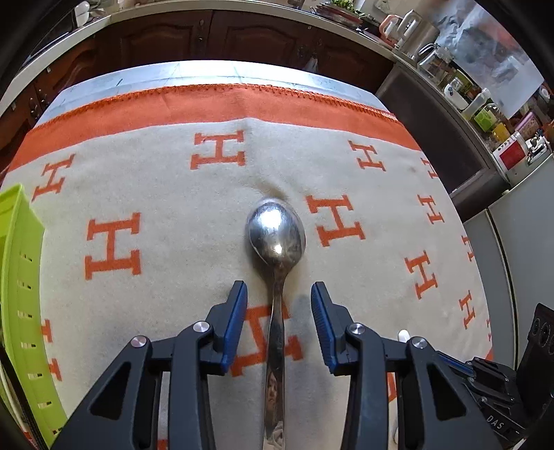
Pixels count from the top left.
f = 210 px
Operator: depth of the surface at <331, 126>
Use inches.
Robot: Roughly 9.2 inches.
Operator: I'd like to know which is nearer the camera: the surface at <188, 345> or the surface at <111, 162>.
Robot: The surface at <188, 345>.
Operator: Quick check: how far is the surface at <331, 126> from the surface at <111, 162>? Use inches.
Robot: Roughly 9.6 inches.
